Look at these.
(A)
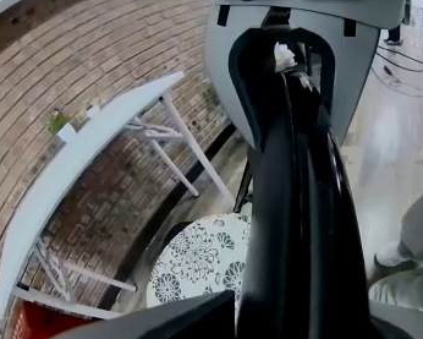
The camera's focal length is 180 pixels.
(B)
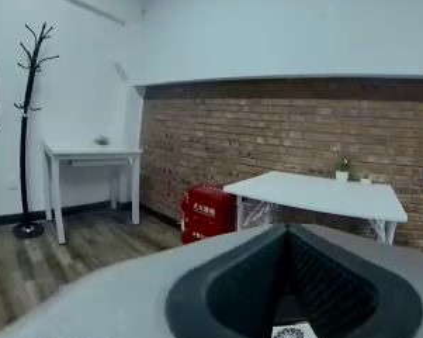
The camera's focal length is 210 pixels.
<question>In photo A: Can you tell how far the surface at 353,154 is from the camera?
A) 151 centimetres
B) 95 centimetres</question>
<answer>B) 95 centimetres</answer>
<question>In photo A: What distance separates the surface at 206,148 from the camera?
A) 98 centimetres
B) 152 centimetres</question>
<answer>B) 152 centimetres</answer>
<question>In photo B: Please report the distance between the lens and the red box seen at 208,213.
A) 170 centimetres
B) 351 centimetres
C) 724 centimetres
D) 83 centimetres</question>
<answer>A) 170 centimetres</answer>
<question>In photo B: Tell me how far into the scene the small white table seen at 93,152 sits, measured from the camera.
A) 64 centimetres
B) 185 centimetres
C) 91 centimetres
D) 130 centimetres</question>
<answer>B) 185 centimetres</answer>
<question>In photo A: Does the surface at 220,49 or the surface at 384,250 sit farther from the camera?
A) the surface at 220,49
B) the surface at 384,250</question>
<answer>B) the surface at 384,250</answer>
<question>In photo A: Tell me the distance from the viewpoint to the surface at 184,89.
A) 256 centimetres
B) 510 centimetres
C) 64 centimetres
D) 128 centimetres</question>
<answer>D) 128 centimetres</answer>
